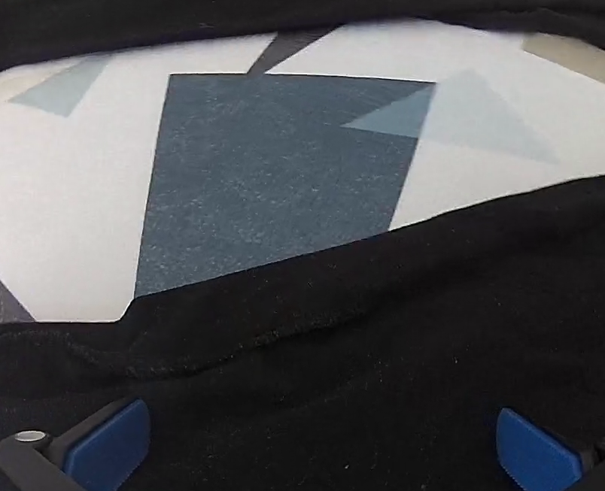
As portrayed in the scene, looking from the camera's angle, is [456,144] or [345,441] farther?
[456,144]

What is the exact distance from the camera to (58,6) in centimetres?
26.2

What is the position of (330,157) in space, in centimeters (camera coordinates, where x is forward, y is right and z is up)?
(21.2, 1.1, 3.3)

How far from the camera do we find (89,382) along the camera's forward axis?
15.5 centimetres

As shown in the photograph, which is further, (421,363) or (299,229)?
(299,229)

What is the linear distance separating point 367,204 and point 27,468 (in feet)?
0.475

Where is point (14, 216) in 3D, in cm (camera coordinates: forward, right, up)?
(20.1, -11.3, 1.3)

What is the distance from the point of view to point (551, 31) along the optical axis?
0.263 meters

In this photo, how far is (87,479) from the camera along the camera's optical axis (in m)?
0.101

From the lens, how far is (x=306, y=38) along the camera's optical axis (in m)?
0.256

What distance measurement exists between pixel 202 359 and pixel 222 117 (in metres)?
0.110

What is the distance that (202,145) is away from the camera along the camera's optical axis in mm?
217

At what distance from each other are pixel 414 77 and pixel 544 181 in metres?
0.075

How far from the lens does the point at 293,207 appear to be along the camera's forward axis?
0.649ft

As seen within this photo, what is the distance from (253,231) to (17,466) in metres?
0.123

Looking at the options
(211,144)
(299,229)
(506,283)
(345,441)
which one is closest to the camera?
(345,441)

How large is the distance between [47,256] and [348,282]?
10.8 cm

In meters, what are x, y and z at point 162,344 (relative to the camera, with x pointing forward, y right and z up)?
(0.159, -0.041, -0.028)

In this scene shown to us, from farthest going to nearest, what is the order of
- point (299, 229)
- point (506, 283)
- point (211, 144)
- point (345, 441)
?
1. point (211, 144)
2. point (299, 229)
3. point (506, 283)
4. point (345, 441)

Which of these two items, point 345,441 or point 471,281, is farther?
point 471,281

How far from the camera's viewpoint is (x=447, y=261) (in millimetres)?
171

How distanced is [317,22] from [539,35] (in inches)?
4.56

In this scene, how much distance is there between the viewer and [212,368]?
0.154 meters
